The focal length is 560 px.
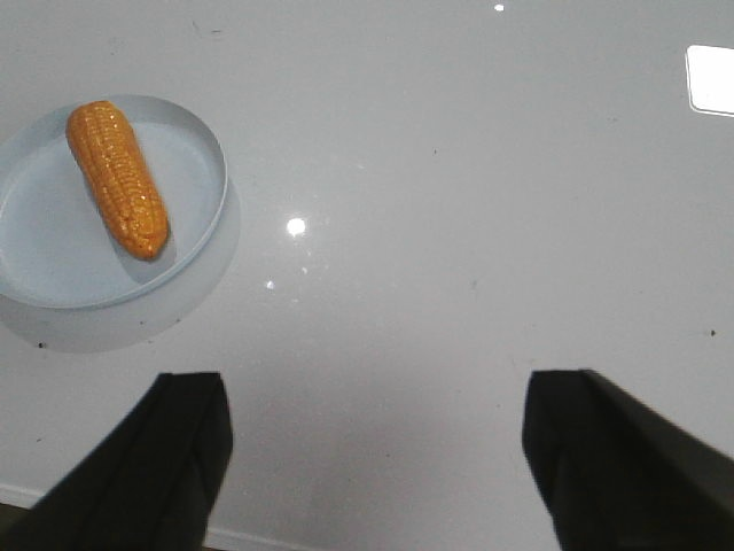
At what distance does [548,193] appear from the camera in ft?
1.37

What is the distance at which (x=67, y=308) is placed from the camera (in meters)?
0.38

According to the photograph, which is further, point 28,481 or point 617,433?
point 28,481

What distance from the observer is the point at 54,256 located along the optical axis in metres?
0.40

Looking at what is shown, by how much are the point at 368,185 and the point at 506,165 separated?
10.6cm

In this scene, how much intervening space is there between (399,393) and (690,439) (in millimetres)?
274

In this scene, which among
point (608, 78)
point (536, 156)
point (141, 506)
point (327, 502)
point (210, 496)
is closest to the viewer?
point (141, 506)

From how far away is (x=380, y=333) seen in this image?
0.37m

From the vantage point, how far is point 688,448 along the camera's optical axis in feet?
0.26

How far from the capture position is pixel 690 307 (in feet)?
1.22

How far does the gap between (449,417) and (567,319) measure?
0.335 feet

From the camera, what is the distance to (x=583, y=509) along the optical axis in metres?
0.08

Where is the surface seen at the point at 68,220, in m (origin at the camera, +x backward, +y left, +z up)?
(-0.417, 0.216, 0.030)

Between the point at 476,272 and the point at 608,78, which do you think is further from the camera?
the point at 608,78

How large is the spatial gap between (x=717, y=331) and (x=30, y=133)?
0.51 meters

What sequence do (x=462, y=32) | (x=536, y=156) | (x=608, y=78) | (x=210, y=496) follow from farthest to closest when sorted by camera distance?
1. (x=462, y=32)
2. (x=608, y=78)
3. (x=536, y=156)
4. (x=210, y=496)

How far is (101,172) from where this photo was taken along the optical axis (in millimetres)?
387

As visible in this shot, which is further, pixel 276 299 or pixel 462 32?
pixel 462 32

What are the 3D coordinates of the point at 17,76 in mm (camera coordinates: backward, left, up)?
(-494, 300, 161)

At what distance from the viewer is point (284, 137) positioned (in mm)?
451

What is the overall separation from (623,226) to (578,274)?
0.05 meters

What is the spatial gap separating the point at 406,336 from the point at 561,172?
0.18m

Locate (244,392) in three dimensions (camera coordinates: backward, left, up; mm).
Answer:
(-352, 74, -81)
